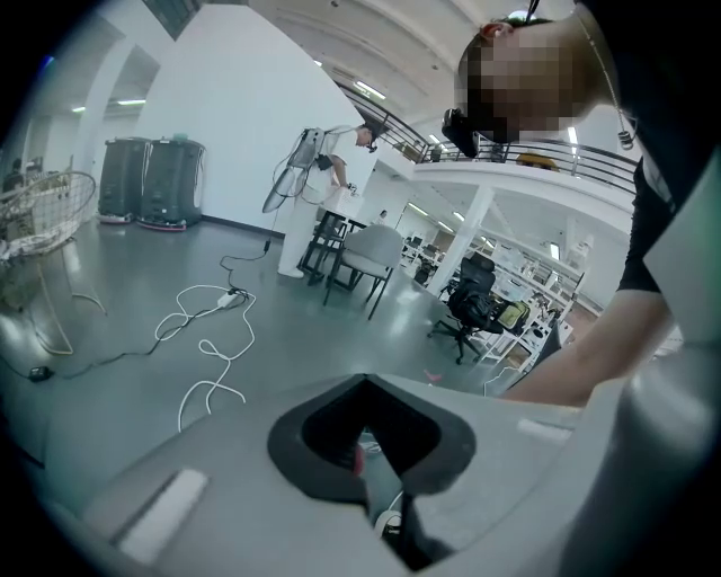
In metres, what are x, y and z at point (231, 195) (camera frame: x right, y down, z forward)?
(-1.816, -1.328, 1.831)

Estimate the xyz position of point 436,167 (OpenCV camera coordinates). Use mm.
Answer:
(1686, -2809, 3172)

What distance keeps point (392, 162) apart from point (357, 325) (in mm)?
4215

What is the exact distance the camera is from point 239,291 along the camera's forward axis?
3.359ft

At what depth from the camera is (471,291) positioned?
148.2 centimetres

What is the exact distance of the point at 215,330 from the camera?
0.721 metres

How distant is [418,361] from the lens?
1.239 meters

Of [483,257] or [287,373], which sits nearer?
[287,373]

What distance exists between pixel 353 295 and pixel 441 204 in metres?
4.585

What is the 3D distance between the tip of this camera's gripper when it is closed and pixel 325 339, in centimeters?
101.2

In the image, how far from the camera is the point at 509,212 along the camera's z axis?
2.980m

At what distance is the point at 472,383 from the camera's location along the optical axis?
1199mm

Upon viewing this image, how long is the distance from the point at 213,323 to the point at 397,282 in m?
2.663

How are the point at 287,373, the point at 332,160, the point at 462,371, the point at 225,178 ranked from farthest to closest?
the point at 225,178 → the point at 462,371 → the point at 332,160 → the point at 287,373

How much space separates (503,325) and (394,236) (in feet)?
5.346

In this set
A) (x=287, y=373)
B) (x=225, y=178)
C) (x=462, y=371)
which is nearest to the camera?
(x=287, y=373)

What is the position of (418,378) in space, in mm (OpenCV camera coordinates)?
(389, 605, 1068)

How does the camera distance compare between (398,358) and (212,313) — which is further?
(398,358)

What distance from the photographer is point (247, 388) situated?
0.581 metres

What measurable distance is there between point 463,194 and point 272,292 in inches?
172.07

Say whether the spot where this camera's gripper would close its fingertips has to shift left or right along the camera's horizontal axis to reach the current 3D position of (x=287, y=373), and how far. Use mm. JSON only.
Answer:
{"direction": "left", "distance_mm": 369}

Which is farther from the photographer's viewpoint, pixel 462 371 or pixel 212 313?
pixel 462 371

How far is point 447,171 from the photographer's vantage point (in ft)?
9.822

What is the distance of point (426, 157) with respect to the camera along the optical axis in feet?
12.562

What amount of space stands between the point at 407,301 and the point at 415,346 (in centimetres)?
97.5

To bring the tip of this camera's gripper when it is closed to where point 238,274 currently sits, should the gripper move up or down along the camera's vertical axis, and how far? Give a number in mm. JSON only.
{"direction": "up", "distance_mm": 189}

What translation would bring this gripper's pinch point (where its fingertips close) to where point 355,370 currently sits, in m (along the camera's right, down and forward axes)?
(-0.048, 0.414, 0.833)
